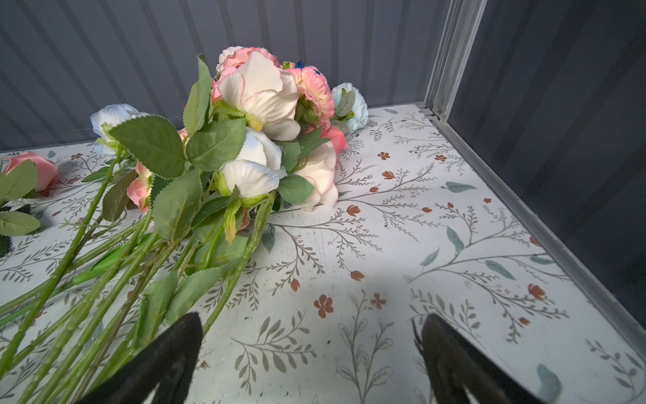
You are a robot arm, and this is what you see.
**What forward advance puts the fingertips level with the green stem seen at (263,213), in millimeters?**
Approx. 114 millimeters

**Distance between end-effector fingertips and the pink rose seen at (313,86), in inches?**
Approx. 8.6 inches

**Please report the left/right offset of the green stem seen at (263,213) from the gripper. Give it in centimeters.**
Left: 4.1 centimeters

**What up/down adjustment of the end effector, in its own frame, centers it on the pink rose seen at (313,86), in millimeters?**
Up: 77 millimeters

